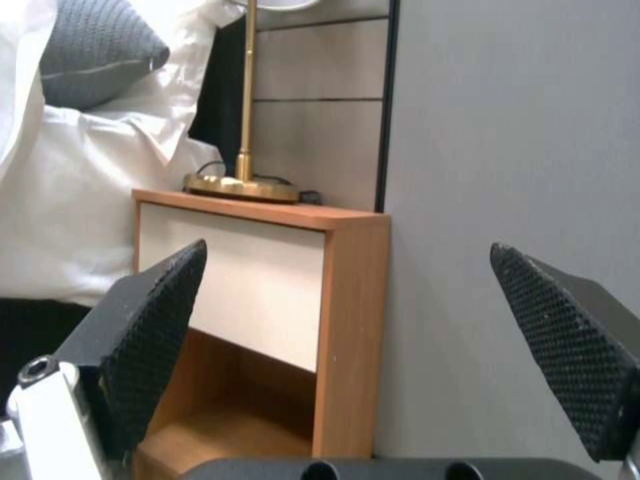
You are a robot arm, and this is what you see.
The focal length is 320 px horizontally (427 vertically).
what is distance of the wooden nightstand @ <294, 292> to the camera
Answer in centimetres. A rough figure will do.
50 centimetres.
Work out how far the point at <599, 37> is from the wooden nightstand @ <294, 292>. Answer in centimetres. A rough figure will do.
62 centimetres.
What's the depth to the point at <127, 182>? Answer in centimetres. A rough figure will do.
59 centimetres.
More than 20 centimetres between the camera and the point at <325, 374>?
Yep.
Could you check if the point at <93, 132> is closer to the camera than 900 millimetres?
Yep.
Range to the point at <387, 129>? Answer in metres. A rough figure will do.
0.72 metres.
